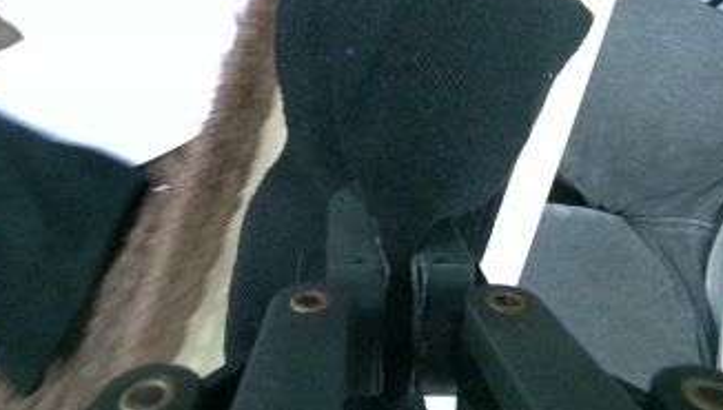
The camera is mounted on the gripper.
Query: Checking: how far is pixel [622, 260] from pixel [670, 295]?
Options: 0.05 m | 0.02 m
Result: 0.05 m
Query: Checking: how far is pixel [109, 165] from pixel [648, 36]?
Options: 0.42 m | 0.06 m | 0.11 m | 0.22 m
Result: 0.42 m
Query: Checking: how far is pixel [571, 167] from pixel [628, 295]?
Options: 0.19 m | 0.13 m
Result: 0.13 m
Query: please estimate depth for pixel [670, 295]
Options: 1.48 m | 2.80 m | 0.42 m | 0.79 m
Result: 0.42 m
